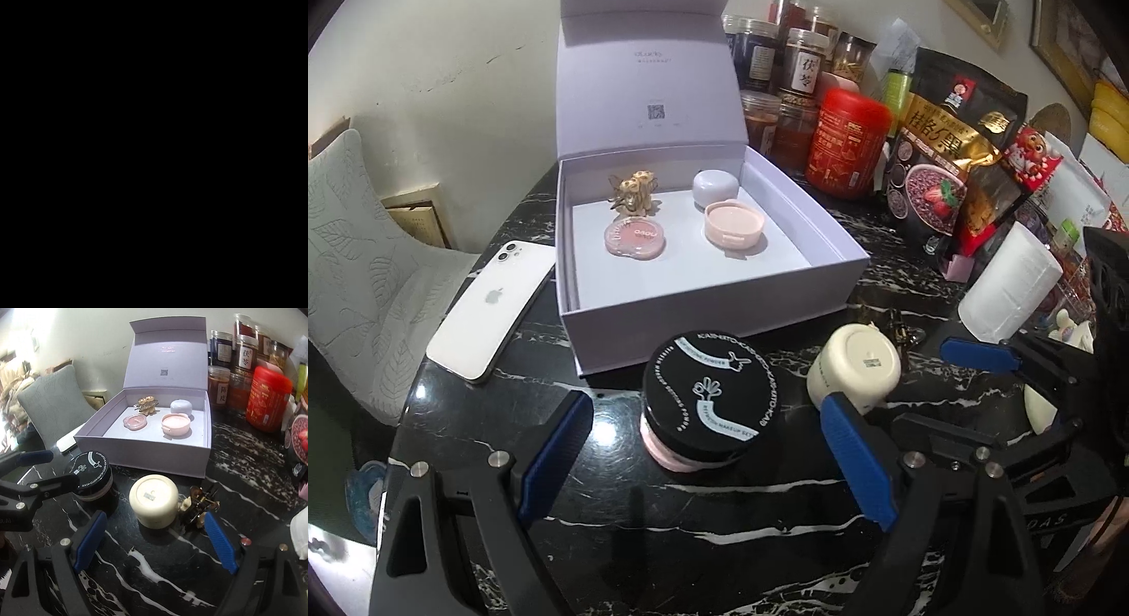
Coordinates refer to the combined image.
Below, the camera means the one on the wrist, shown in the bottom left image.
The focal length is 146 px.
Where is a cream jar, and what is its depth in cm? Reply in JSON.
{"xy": [154, 501], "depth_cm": 14.3}
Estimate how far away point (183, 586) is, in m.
0.122
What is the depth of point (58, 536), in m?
0.167
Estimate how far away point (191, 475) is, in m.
0.215
